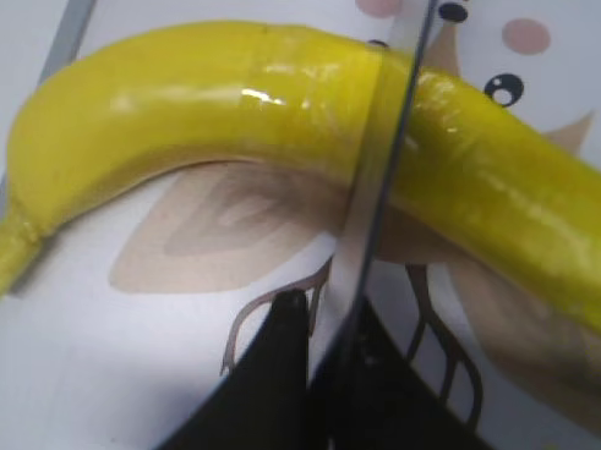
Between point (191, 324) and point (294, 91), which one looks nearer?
point (294, 91)

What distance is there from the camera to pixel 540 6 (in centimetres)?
16.1

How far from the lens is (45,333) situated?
6.16 inches

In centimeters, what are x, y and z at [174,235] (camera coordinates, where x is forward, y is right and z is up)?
(15.9, -3.3, -0.3)

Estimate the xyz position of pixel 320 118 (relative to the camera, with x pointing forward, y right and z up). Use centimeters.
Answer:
(13.4, 0.4, 2.4)

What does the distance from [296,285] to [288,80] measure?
53mm

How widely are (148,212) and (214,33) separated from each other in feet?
0.166

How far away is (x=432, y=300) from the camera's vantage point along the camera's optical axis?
15.5cm

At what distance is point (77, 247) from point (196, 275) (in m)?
0.032

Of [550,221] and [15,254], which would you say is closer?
[550,221]

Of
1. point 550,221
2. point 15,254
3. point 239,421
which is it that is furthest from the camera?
point 15,254

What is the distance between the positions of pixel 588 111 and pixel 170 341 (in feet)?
0.412

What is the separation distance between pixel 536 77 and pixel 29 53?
13.9 cm

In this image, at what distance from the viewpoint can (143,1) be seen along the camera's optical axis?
0.169m

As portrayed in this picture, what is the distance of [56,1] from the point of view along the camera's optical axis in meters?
0.165

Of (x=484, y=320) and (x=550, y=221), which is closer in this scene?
(x=550, y=221)

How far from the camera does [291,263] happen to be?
6.18 inches

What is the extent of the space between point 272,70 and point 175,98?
23 mm

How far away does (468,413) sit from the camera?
15.3 centimetres

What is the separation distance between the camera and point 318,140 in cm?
13.6

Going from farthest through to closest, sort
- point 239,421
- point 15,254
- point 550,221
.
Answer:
point 15,254 → point 550,221 → point 239,421

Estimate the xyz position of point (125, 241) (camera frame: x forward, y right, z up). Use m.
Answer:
(0.160, -0.046, -0.004)

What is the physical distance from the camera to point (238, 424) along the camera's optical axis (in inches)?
3.01
